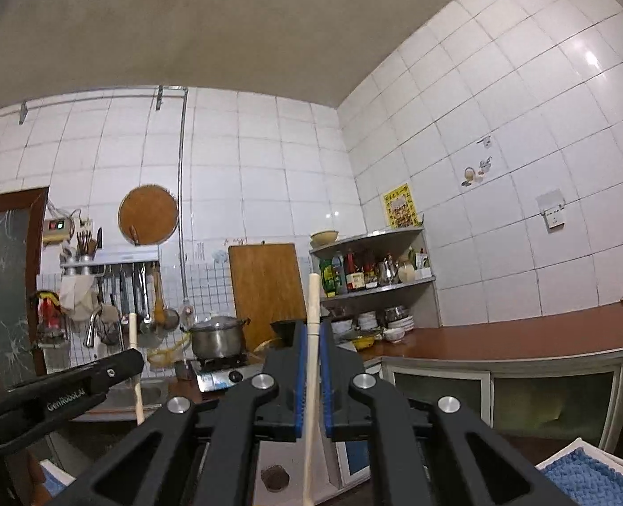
**Question:** Say the depth of point <500, 255>.
**Answer:** 46.7 in

**Question:** farther from camera: point <301, 50> or point <477, 334>?
**Answer:** point <301, 50>

**Question:** Say the depth of point <501, 169>.
**Answer:** 44.8 in

**Question:** Tell me how far into the scene point <154, 352> sits, measured from the camera.
**Answer:** 46.2 in

**Question:** Report the depth value at point <434, 254>.
**Answer:** 62.4 in

